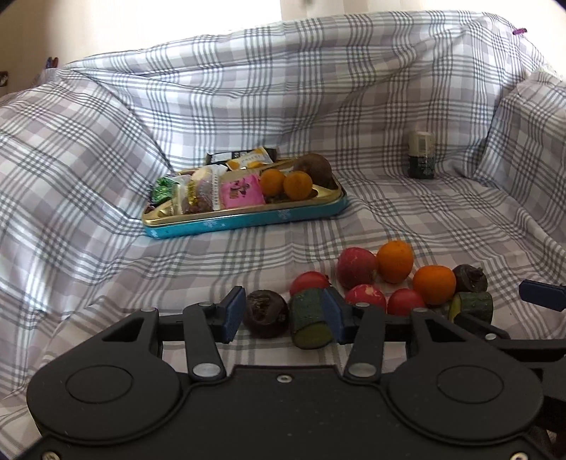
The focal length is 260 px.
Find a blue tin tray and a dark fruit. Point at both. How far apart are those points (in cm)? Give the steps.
Blue tin tray: pixel (248, 219), depth ~ 34.2 cm
Dark fruit: pixel (264, 313), depth ~ 20.2 cm
Offset across the image ~ 8.7 cm
Depth offset = 34.2 - 20.2 = 14.0 cm
Total distance = sqrt(offset across the image**2 + depth offset**2) = sqrt(8.7**2 + 14.0**2) = 16.5 cm
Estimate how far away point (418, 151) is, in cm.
44.3
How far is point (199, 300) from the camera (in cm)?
23.4
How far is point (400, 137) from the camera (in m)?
0.467
